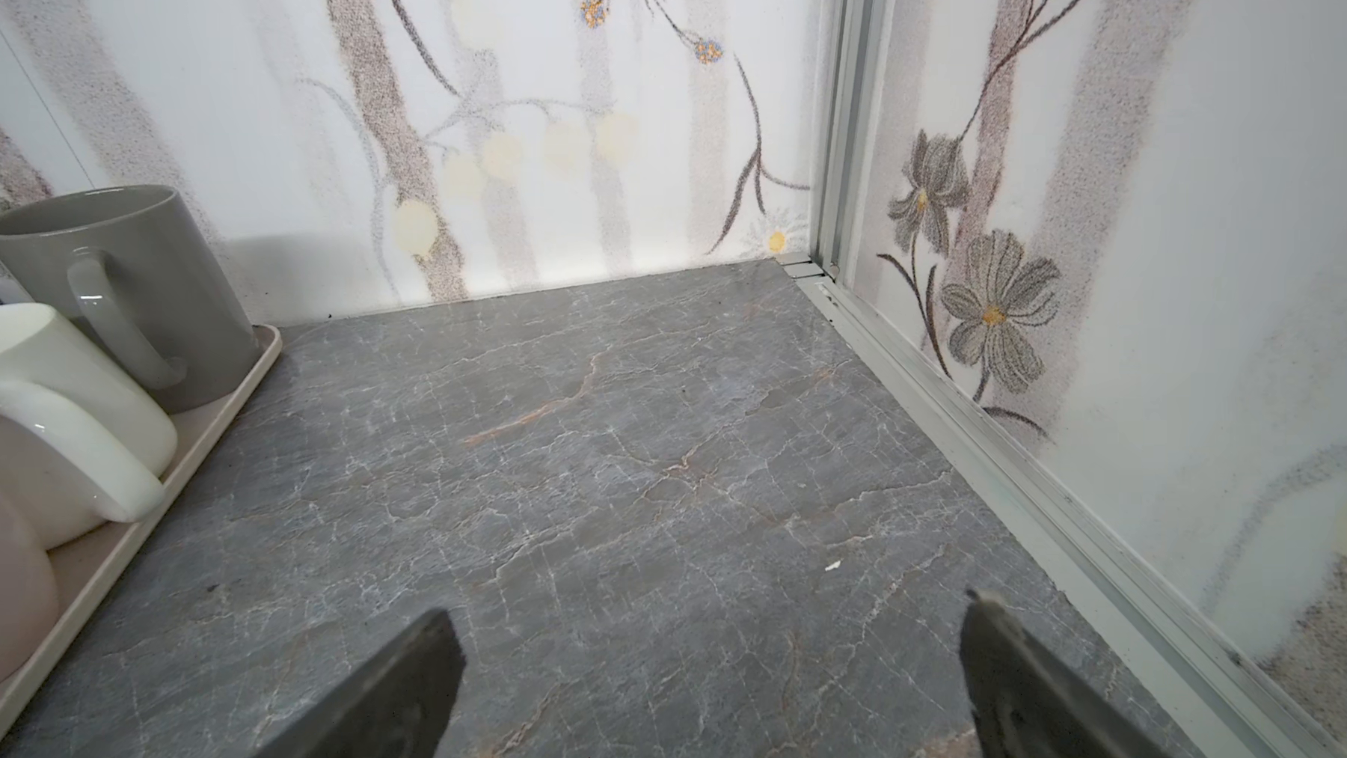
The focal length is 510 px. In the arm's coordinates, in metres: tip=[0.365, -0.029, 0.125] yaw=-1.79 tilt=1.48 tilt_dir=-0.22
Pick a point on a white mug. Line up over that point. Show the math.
White mug: at (112, 449)
Where the gripper would land: below the picture
Error right in the picture ≈ -0.256 m
Error up in the picture ≈ 0.114 m
Picture right, in the arm's axes = (cos(yaw), sin(yaw)) = (cos(-1.79), sin(-1.79)) = (-0.217, -0.976)
Picture up, in the arm's axes = (-sin(yaw), cos(yaw)) = (0.976, -0.217)
Move = error right × picture right + error up × picture up = -0.256 × (-0.217, -0.976) + 0.114 × (0.976, -0.217) = (0.167, 0.225) m
Goal = tip + move = (0.365, -0.029) + (0.167, 0.225) = (0.532, 0.196) m
Length of the move = √(0.167² + 0.225²) = 0.280 m
Already lined up (within 0.02 m)? 0.280 ≥ 0.02, so no
